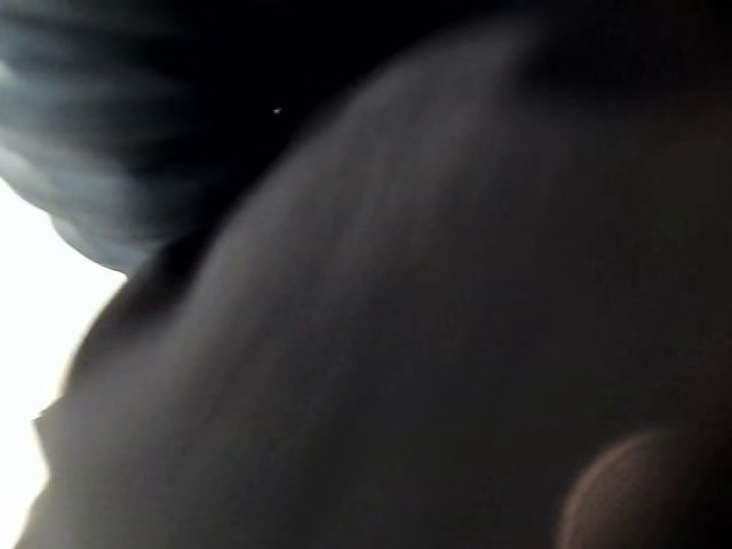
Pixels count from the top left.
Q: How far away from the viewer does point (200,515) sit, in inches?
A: 2.1in.
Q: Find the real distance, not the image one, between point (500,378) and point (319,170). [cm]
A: 5.1cm.
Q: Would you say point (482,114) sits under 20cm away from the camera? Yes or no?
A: Yes.
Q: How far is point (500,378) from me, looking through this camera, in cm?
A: 6.2cm.
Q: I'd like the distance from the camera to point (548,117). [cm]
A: 6.6cm.
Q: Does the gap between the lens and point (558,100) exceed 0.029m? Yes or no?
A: Yes.
